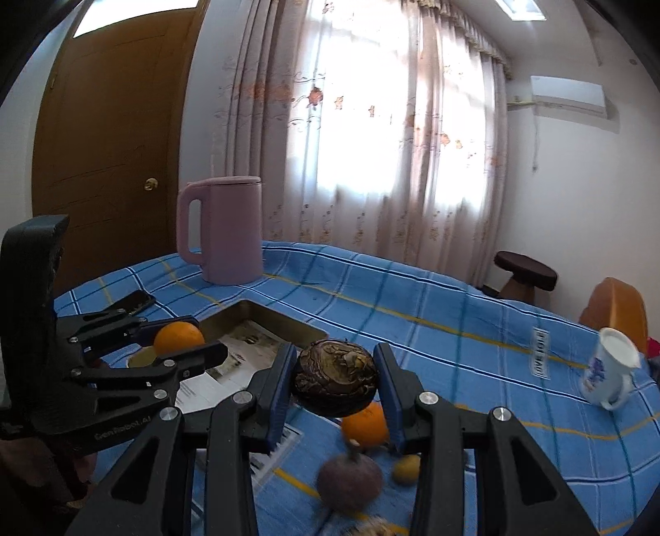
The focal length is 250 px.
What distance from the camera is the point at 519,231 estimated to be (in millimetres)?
1915

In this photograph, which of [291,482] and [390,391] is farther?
[291,482]

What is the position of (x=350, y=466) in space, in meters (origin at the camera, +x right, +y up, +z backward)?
(0.012, -0.128, -0.144)

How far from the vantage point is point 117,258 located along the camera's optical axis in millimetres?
809

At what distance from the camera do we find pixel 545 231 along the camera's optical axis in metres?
1.680

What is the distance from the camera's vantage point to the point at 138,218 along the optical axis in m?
0.834

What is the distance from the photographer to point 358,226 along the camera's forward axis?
133.8 cm

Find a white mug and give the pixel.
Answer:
(609, 371)

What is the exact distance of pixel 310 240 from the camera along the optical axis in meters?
1.222

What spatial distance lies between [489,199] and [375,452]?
2.291 metres

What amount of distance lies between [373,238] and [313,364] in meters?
1.385

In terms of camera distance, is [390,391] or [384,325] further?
[384,325]

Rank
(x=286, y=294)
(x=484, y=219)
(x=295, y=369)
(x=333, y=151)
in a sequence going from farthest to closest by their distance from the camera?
(x=484, y=219), (x=333, y=151), (x=286, y=294), (x=295, y=369)

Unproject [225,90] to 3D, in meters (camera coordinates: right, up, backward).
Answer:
(-0.433, 0.776, -0.729)

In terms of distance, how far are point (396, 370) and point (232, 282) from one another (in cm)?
45.7

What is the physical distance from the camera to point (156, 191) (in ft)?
2.808

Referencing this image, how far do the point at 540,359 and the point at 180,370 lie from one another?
471mm

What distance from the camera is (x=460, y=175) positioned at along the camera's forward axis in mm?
1616
